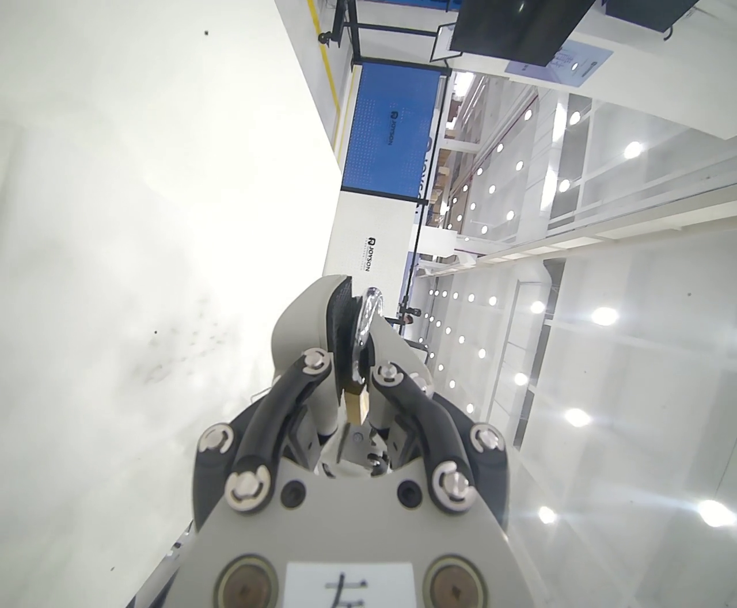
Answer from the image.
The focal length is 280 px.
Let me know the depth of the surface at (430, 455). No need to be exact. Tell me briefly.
The depth of the surface at (430, 455) is 7 cm.
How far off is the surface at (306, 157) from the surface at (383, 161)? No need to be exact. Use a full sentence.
The surface at (306, 157) lies at a distance from the surface at (383, 161) of about 290 cm.
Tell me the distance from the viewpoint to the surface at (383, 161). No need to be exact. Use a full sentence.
The surface at (383, 161) appears at a camera distance of 298 cm.
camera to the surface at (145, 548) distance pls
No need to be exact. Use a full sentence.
From where the picture was taken, the surface at (145, 548) is about 24 cm away.
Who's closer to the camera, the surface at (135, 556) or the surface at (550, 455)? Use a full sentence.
Looking at the surface at (135, 556) and the surface at (550, 455), the camera sits closer to the surface at (135, 556).
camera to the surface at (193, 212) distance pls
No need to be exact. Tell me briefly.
The depth of the surface at (193, 212) is 21 cm.
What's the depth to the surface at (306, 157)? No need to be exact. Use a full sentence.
In this image, the depth of the surface at (306, 157) is roughly 42 cm.
